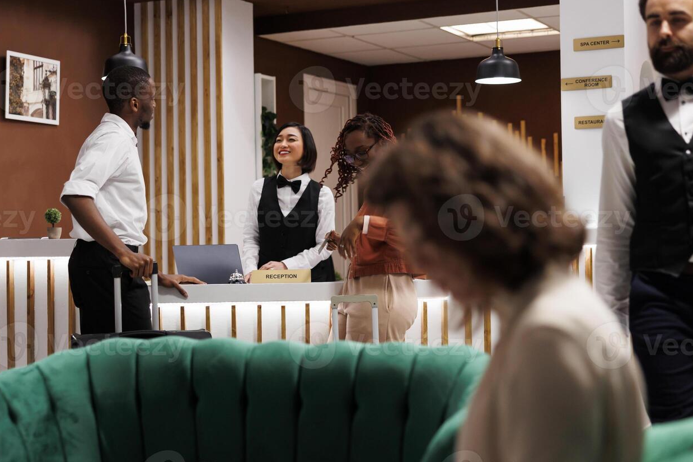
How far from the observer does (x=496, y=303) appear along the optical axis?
107 cm

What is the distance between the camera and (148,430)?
7.76ft

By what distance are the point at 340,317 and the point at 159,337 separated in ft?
3.62

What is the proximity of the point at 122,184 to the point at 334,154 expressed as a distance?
36.1 inches

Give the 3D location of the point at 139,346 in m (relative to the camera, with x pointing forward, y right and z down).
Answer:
(2.45, -0.57, 0.32)

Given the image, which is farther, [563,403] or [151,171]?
[151,171]

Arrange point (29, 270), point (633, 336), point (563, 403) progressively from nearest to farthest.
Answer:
1. point (563, 403)
2. point (633, 336)
3. point (29, 270)

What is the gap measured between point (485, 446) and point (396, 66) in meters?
9.23

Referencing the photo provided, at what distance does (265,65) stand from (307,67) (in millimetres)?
781

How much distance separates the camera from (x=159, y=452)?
236 cm

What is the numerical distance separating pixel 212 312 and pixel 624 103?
8.03 feet

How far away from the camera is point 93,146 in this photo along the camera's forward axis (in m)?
3.32

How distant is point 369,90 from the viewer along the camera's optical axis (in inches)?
396

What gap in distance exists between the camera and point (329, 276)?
493cm

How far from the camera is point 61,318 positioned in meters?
4.53

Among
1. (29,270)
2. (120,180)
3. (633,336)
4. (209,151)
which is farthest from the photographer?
(209,151)

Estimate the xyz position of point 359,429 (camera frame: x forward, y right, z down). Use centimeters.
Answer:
(217, 3, 49)

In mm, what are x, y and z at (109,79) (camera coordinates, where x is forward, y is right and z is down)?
(3445, -922, -590)

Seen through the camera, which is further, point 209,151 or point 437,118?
point 209,151

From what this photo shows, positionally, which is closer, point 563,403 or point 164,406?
point 563,403

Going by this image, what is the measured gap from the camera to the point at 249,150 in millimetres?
6999

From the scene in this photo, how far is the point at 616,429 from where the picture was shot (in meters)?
0.98

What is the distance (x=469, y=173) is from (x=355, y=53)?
8.36m
